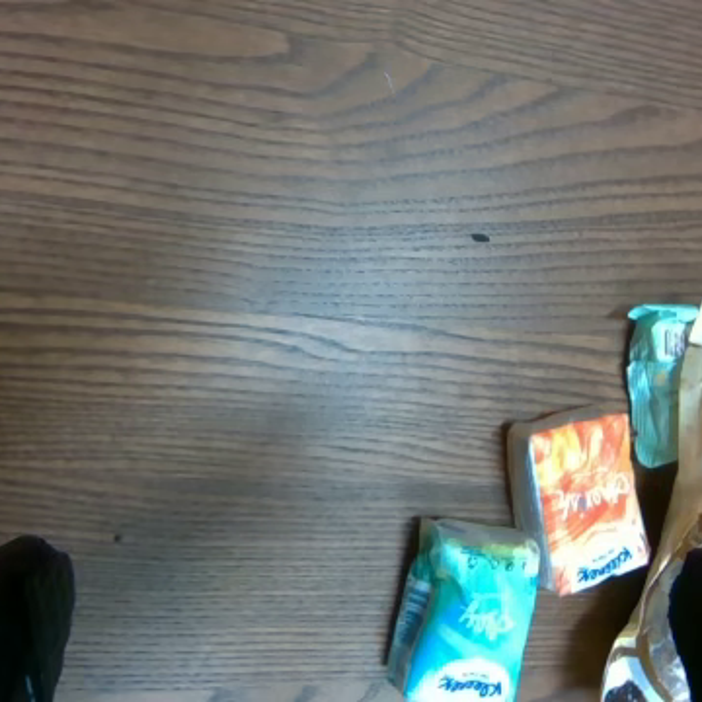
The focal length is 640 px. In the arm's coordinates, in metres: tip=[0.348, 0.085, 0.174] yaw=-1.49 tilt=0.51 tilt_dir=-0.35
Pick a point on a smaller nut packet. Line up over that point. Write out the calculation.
Smaller nut packet: at (570, 467)
Going straight down, the gripper lands at: (268, 433)
Gap right in the picture ≈ 0.129 m
Gap up in the picture ≈ -0.014 m
Picture right, in the arm's axes = (cos(yaw), sin(yaw)) = (cos(-1.49), sin(-1.49)) = (0.081, -0.997)
Picture up, in the arm's axes = (-sin(yaw), cos(yaw)) = (0.997, 0.081)
Move = gap right * picture right + gap up * picture up = 0.129 * (0.081, -0.997) + (-0.014) * (0.997, 0.081) = (-0.004, -0.130) m
New position = tip + move = (0.348, 0.085) + (-0.004, -0.130) = (0.344, -0.045) m
Length of the move = sqrt((-0.004)^2 + (-0.130)^2) = 0.130 m
Lined up before moving (within 0.02 m)? 0.130 >= 0.02, so no
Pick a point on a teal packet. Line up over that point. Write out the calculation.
Teal packet: at (470, 587)
Going straight down, the gripper lands at: (268, 433)
Gap right in the picture ≈ 0.079 m
Gap up in the picture ≈ -0.061 m
Picture right, in the arm's axes = (cos(yaw), sin(yaw)) = (cos(-1.49), sin(-1.49)) = (0.081, -0.997)
Picture up, in the arm's axes = (-sin(yaw), cos(yaw)) = (0.997, 0.081)
Move = gap right * picture right + gap up * picture up = 0.079 * (0.081, -0.997) + (-0.061) * (0.997, 0.081) = (-0.054, -0.084) m
New position = tip + move = (0.348, 0.085) + (-0.054, -0.084) = (0.294, 0.001) m
Length of the move = sqrt((-0.054)^2 + (-0.084)^2) = 0.100 m
Lined up before moving (within 0.02 m)? 0.100 >= 0.02, so no
